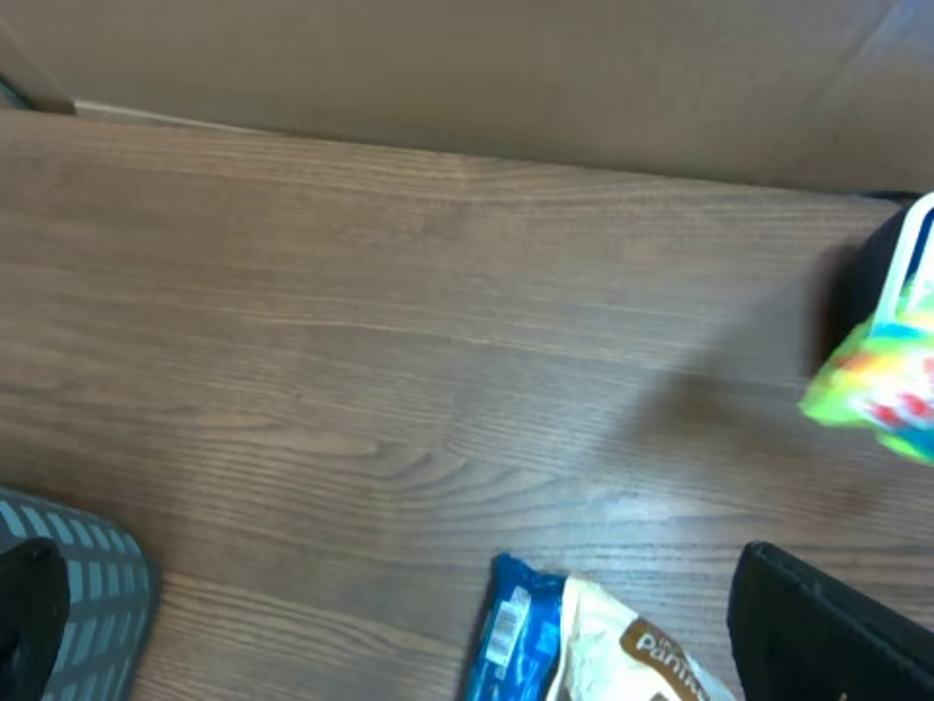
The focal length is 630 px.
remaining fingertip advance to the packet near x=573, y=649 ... 21 centimetres
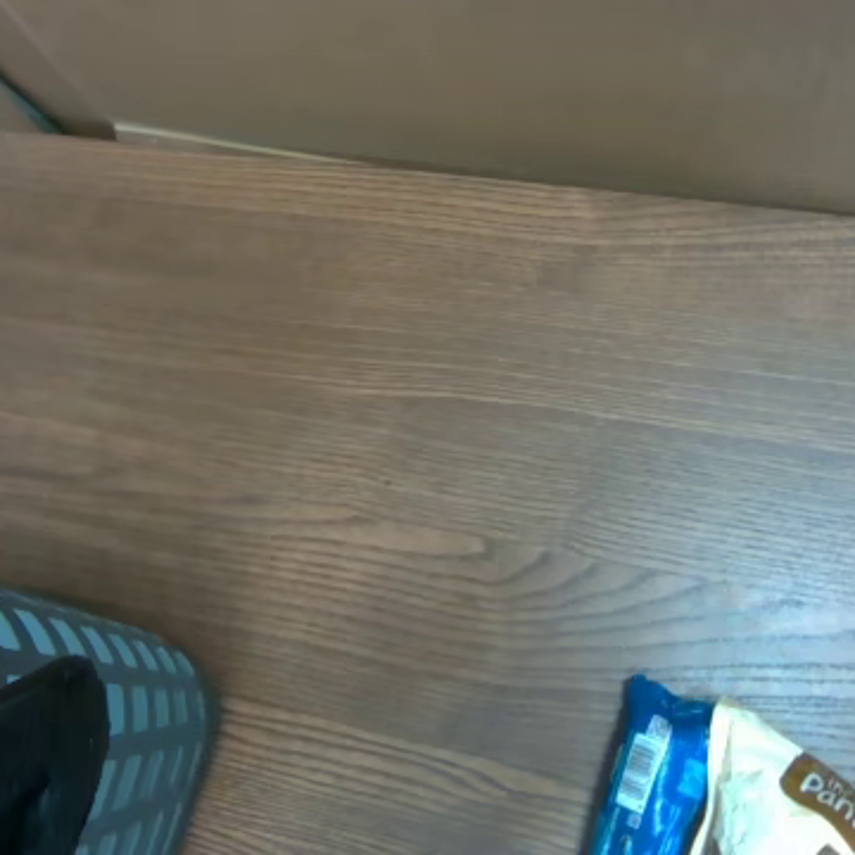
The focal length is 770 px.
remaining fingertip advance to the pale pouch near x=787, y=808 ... 19 centimetres
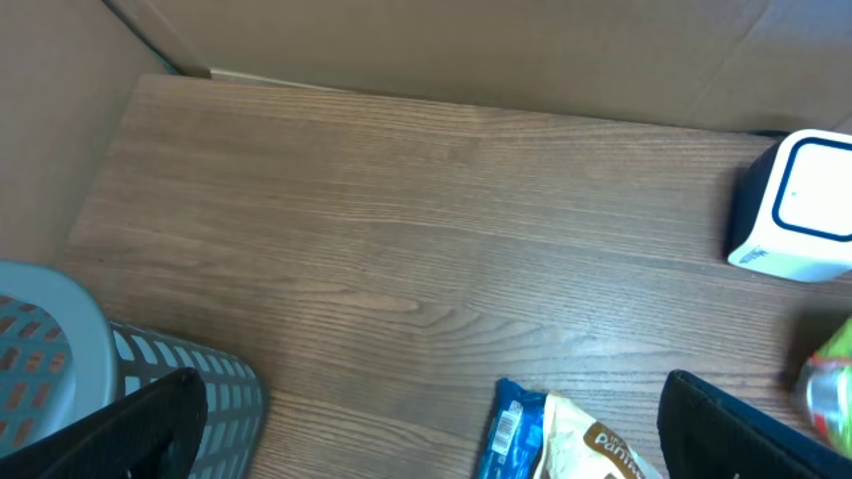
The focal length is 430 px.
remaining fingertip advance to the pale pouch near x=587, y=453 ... 19 centimetres
